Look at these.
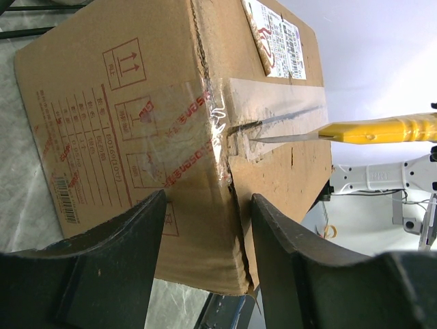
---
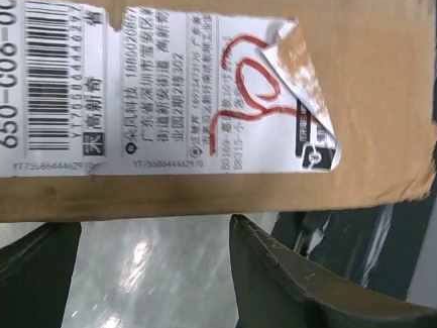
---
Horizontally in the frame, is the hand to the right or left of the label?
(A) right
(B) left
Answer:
(A) right
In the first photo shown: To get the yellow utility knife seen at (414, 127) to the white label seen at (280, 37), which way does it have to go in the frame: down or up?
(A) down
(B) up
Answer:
(B) up
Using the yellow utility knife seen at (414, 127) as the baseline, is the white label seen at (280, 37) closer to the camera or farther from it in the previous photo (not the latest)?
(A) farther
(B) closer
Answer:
(A) farther
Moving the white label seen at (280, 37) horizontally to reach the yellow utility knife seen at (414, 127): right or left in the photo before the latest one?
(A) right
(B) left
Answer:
(A) right
